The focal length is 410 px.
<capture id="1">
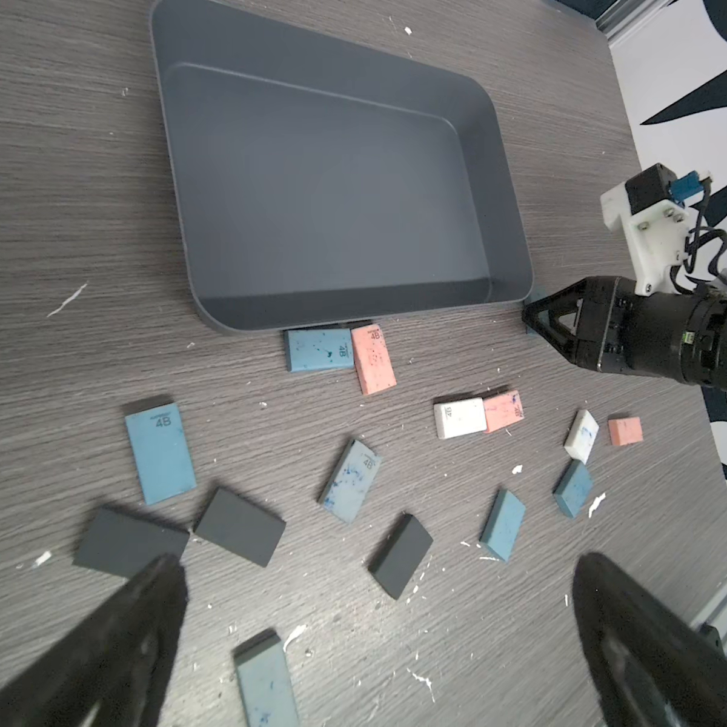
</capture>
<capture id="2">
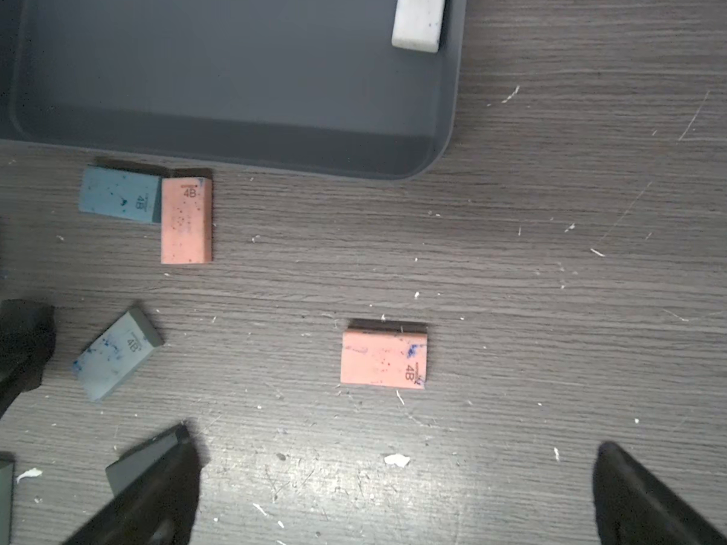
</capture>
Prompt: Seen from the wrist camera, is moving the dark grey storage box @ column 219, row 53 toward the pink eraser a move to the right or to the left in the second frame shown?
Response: right

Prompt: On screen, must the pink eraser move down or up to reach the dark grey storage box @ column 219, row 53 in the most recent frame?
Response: up

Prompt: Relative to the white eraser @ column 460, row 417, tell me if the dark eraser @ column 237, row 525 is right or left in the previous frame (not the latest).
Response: left

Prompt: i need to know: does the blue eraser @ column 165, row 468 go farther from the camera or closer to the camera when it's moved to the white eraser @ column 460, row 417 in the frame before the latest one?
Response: farther

